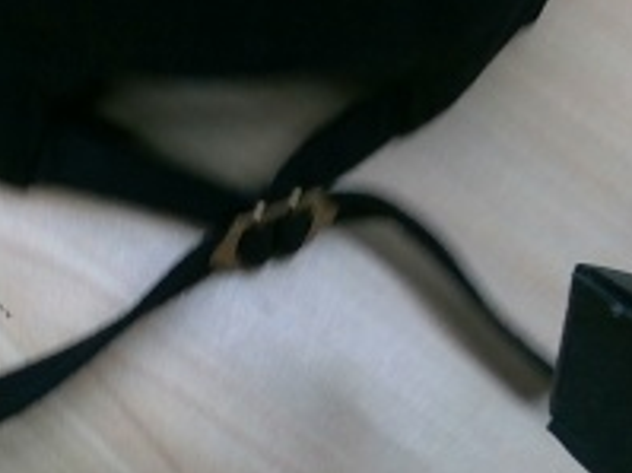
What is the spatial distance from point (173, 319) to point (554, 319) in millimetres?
89

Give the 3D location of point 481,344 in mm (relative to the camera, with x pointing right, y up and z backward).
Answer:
(37, -25, -164)

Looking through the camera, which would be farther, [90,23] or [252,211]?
[252,211]

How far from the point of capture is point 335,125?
163 millimetres

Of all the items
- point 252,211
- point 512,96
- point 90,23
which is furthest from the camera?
point 512,96

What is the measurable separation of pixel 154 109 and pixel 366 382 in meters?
0.081

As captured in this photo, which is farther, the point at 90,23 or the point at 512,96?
the point at 512,96

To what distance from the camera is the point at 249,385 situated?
151 mm

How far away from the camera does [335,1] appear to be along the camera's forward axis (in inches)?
4.81

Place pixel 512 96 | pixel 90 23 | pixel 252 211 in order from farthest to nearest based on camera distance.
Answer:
pixel 512 96, pixel 252 211, pixel 90 23

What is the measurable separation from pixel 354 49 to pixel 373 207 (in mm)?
42

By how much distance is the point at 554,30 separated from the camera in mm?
193

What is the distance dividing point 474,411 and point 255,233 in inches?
2.51

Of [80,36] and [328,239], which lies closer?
[80,36]

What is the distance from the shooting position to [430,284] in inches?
6.53

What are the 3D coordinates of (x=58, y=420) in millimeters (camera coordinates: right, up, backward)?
(-55, -40, -142)

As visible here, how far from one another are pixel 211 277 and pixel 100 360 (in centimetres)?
3.1

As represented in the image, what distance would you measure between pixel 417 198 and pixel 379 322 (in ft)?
0.107

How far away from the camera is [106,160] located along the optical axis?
14.4cm

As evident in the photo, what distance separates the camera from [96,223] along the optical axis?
156mm

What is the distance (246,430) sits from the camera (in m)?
0.149

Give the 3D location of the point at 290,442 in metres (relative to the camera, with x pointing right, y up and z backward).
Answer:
(-0.006, -0.045, -0.150)

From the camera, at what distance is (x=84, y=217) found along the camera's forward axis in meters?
0.155
